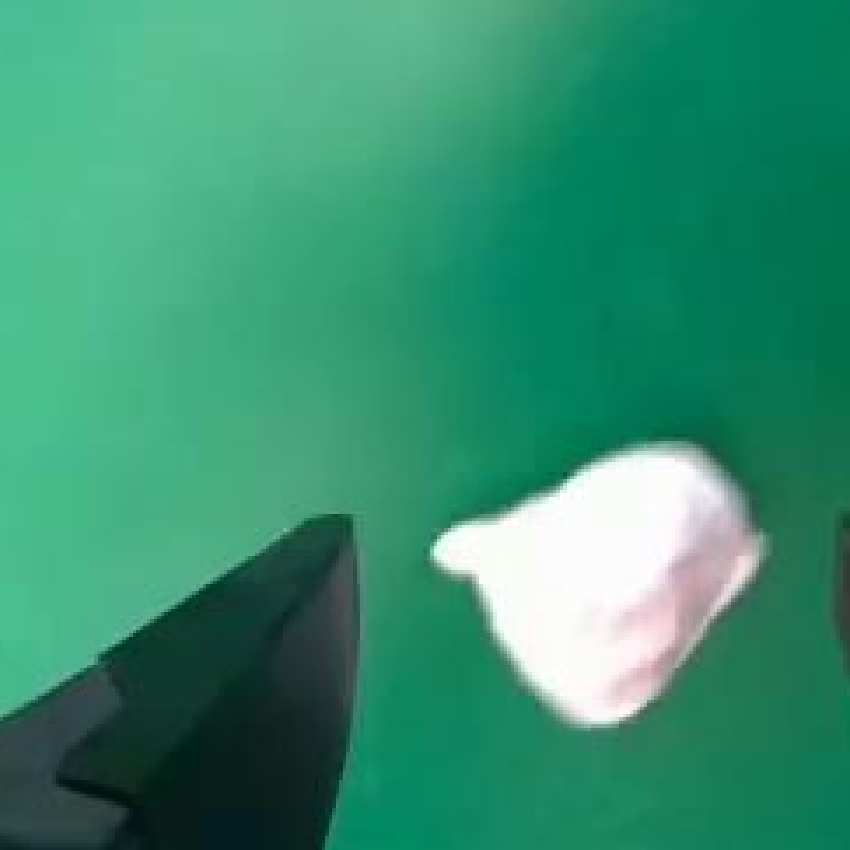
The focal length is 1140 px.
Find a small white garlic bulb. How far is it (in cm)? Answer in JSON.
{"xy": [606, 578], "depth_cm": 13.1}
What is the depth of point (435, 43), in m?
0.14
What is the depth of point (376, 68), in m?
0.14
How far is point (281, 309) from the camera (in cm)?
15.3
